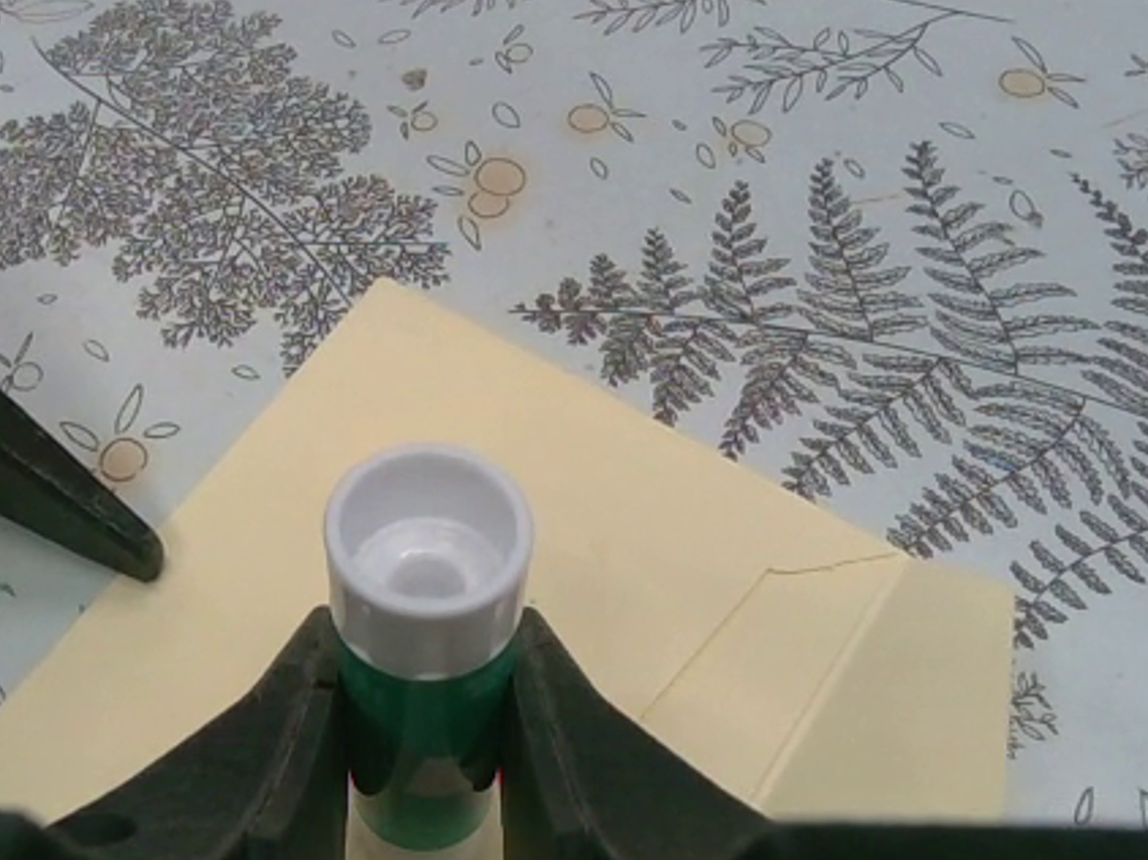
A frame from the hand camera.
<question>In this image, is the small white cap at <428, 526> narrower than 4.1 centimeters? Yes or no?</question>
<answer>Yes.</answer>
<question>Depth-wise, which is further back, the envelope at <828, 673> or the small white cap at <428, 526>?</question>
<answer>The envelope.</answer>
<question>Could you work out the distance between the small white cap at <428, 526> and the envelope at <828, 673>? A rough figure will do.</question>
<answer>4 inches.</answer>
